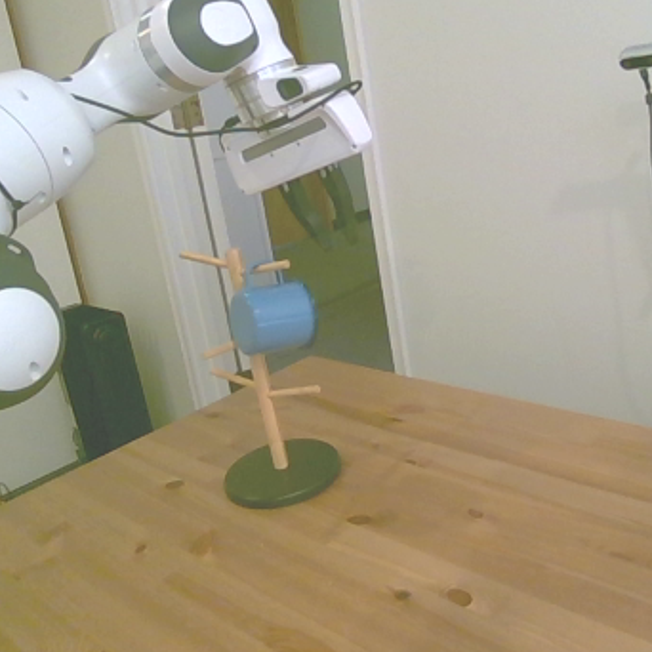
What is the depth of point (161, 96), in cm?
79.5
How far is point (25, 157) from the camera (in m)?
0.563
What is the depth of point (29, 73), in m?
0.599
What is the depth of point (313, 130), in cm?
84.7
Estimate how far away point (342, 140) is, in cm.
83.4
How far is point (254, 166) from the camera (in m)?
0.912
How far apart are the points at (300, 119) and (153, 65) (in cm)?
16.4
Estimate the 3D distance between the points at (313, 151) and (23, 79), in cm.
33.0
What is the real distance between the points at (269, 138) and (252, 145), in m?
0.030
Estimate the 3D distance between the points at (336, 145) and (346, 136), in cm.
1.9
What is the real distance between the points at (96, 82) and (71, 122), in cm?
19.9
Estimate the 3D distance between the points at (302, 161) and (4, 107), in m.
0.356
